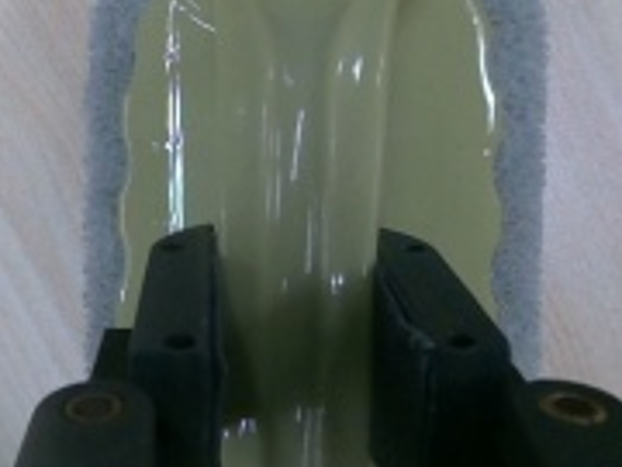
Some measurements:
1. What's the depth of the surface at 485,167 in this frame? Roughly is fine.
approximately 11 cm
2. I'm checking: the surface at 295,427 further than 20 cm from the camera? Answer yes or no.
no
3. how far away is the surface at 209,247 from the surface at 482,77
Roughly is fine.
approximately 4 cm
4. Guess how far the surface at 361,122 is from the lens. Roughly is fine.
approximately 9 cm
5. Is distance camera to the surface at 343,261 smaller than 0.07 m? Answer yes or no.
no
